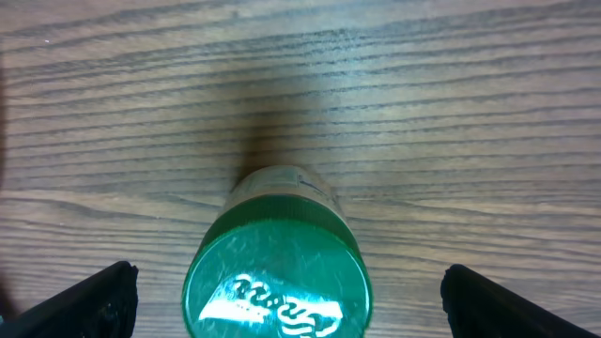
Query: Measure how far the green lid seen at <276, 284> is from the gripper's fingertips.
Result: 0.3 inches
